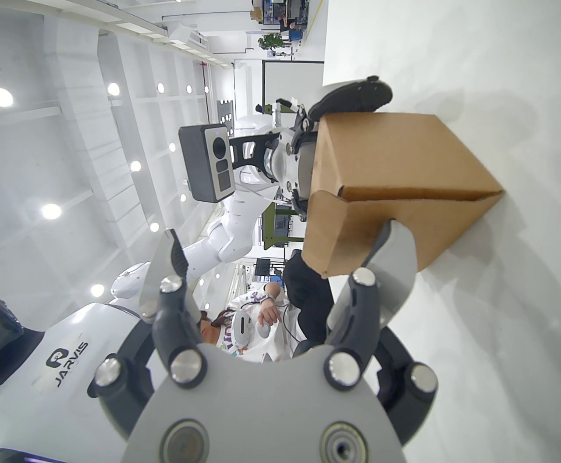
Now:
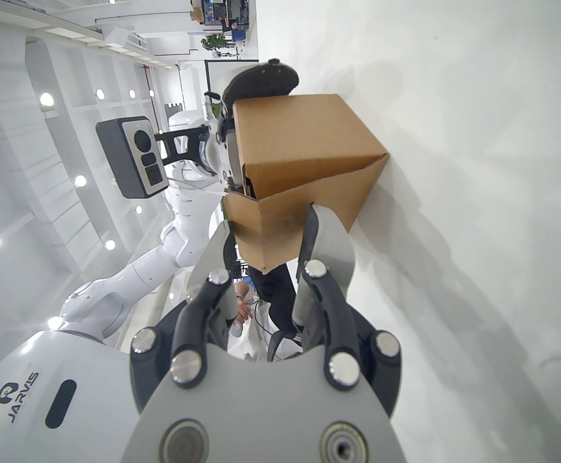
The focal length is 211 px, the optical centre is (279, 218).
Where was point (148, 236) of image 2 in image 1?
[188, 223]
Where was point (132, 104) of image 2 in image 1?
[187, 99]
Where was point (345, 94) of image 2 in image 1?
[447, 117]
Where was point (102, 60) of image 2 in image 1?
[165, 56]
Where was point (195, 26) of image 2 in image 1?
[253, 25]
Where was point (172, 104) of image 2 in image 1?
[223, 101]
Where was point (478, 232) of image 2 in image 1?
out of view
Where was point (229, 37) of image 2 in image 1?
[286, 36]
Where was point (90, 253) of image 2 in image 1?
[137, 232]
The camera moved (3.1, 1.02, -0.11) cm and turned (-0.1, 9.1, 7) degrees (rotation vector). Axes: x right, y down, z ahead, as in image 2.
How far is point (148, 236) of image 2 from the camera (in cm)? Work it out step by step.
In image 1: (188, 223)
Lens distortion: small
With the camera's turn undone = (188, 223) rotated by (0.1, -9.1, -7) degrees = (146, 237)
Parallax in x = 146 - 148 = -2 px, too small to triangulate
Estimated depth ≈ 567.1 cm
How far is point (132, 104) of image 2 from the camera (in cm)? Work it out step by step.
In image 1: (187, 99)
Lens distortion: too large to triangulate
Estimated depth ≈ 508.2 cm
